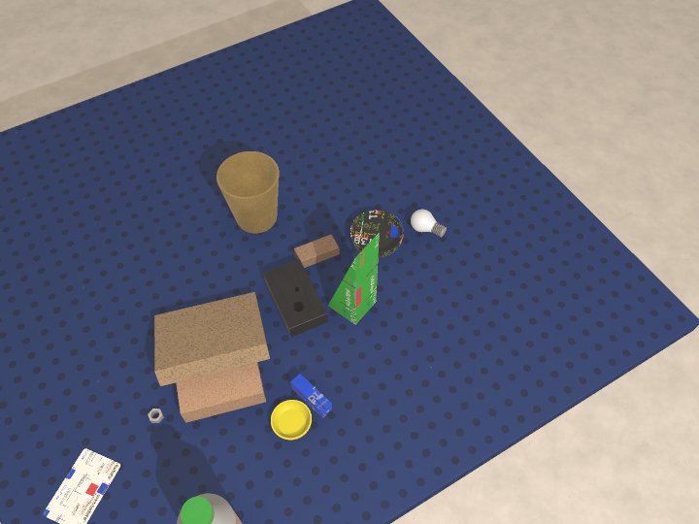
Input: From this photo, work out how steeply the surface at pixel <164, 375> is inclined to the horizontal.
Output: 67°.
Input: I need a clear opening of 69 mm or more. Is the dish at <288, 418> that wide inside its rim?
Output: No.
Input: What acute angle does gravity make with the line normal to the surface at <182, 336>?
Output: 22°.
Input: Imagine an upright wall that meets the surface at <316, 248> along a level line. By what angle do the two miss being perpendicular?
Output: 1°.
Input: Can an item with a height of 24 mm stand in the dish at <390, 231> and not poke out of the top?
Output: No.
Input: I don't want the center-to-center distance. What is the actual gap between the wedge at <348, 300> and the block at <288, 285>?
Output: 10 mm.
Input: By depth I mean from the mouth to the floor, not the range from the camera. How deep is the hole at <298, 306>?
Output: 15 mm.
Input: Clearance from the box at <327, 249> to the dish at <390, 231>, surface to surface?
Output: 23 mm.
